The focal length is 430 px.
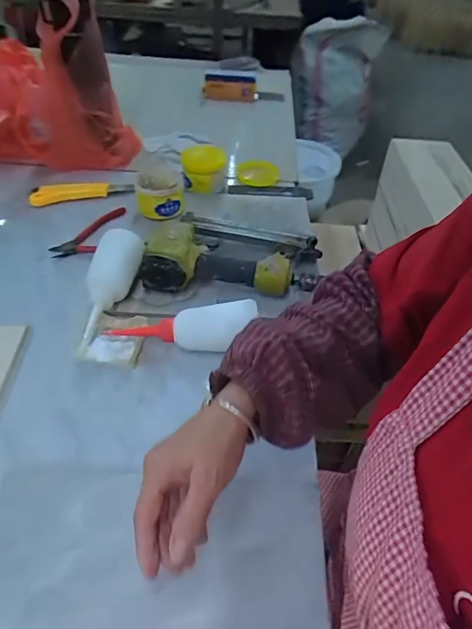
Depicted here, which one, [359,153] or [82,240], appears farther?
[359,153]

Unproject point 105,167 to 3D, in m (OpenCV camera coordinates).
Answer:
(-0.254, -0.285, 0.834)

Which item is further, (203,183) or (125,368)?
(203,183)

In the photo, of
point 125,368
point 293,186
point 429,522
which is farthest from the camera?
point 293,186

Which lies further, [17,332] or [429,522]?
[17,332]

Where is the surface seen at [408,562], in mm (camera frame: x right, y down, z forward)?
(83, 120, 207)

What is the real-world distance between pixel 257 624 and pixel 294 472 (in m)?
0.130

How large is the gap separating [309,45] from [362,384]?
201.8cm

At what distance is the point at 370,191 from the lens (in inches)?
103.60

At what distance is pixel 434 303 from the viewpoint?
296 mm

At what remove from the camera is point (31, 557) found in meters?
0.363

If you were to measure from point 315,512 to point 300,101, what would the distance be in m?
2.051

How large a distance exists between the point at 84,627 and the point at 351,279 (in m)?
0.362

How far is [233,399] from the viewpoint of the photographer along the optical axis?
0.335 m

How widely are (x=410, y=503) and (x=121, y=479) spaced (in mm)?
288

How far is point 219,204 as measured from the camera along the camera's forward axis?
0.743 m

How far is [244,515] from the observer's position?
39.6 cm

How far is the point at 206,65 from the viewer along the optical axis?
1361 mm

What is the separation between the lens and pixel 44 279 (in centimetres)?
64.8

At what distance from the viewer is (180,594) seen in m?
0.352

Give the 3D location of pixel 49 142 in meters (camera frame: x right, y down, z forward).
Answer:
(-0.351, -0.323, 0.804)

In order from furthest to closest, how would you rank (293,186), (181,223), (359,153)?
(359,153) > (293,186) > (181,223)

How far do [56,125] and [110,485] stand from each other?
0.649 m
